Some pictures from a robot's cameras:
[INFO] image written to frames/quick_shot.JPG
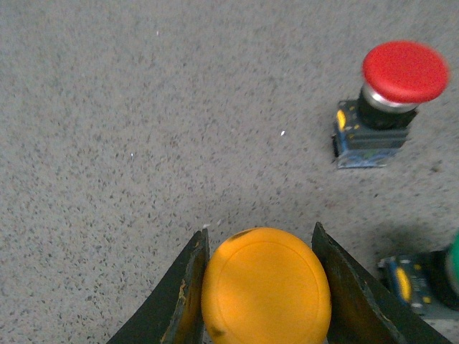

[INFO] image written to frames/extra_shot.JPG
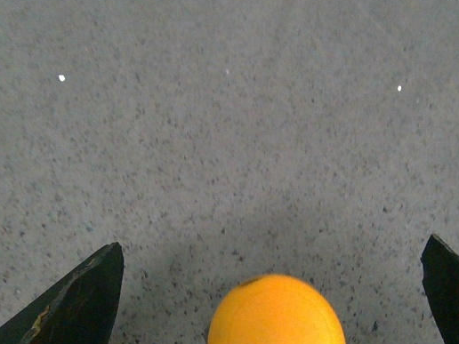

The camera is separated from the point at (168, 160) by 0.214m.
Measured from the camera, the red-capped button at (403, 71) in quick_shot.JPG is 0.132m away.
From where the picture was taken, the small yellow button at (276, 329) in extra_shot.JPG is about 0.090m away.
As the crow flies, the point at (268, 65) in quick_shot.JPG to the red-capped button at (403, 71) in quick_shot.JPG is 0.133m.
